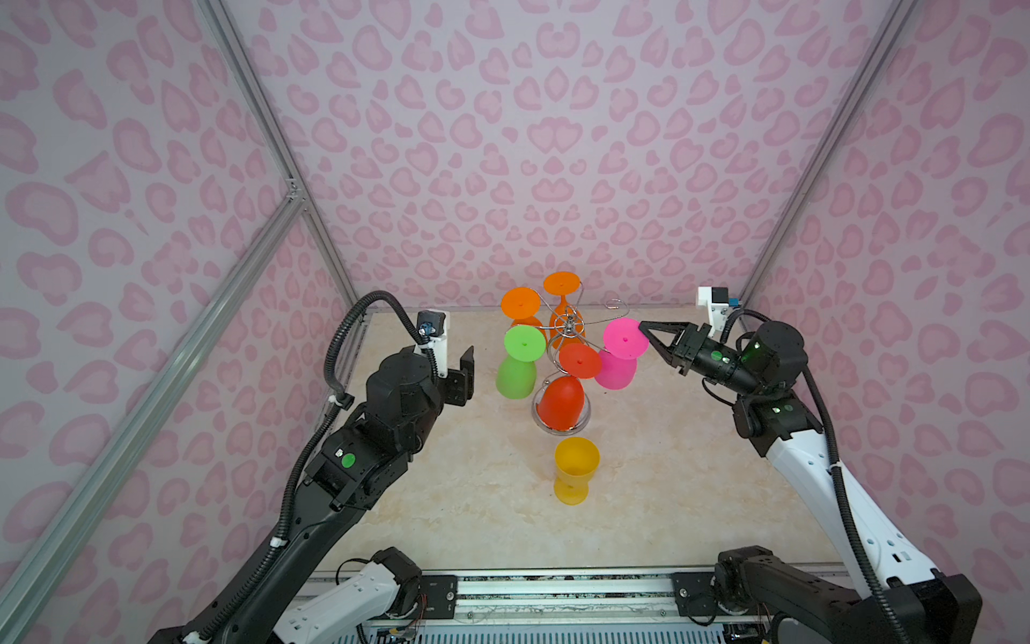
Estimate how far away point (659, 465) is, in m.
0.919
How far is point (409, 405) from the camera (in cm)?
45.3
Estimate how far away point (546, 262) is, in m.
1.144
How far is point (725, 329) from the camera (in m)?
0.598
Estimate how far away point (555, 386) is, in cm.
76.3
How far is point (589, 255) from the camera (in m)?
1.126
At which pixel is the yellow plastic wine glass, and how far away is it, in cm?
(578, 458), 76.8 cm
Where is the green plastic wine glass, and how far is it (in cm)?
(524, 344), 71.2 cm
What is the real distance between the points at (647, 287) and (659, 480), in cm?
57.6
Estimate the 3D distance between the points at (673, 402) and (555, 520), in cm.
42.2
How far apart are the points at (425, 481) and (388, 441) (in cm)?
47.6
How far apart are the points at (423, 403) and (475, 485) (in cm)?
48.7
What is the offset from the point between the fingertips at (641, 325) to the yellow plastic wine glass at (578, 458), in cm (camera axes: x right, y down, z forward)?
-9.5, 25.0, 9.5
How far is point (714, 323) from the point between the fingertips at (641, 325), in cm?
11.1
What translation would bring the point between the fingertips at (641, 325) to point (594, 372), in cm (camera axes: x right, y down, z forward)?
-8.1, 7.7, -1.1
